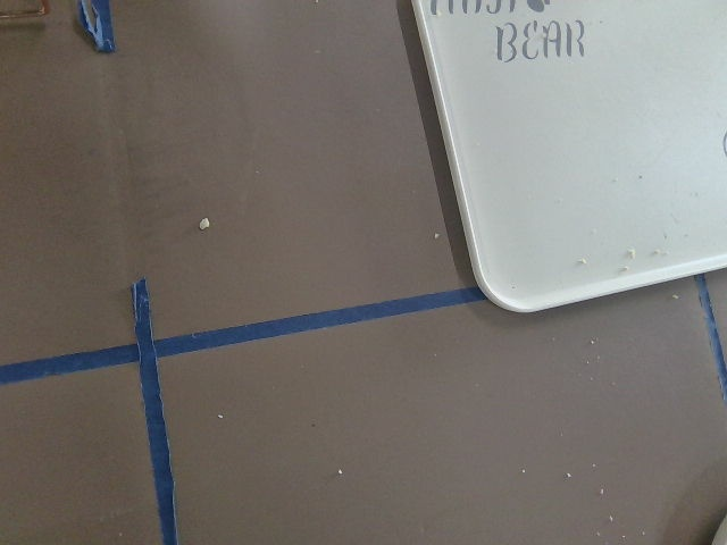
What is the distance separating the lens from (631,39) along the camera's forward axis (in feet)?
1.379

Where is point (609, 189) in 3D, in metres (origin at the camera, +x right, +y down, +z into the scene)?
(0.183, -0.065, 0.393)

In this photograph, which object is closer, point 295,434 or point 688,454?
point 295,434

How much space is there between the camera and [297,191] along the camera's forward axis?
327 millimetres

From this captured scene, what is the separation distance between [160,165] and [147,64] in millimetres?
62

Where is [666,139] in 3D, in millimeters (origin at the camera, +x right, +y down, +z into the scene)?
(238, -108, 416)

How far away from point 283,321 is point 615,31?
347mm

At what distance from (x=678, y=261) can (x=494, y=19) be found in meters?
0.228

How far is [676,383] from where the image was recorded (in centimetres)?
38.8

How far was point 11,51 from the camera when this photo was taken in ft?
0.959

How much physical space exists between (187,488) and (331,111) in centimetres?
24.0

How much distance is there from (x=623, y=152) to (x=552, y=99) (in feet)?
0.228

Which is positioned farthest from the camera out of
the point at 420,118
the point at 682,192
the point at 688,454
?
the point at 682,192

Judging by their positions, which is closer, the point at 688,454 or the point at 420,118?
the point at 420,118

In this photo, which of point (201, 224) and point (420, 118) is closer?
point (201, 224)

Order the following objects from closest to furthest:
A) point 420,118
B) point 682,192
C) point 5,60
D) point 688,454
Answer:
point 5,60
point 420,118
point 688,454
point 682,192

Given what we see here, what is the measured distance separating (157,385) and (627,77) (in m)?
0.405

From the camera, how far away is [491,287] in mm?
347

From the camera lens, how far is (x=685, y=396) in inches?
15.29

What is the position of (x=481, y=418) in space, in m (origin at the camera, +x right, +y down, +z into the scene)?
(0.075, 0.092, 0.340)

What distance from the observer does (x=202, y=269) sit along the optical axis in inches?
11.99

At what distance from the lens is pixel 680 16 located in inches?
17.31

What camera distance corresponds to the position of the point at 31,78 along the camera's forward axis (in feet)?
0.962
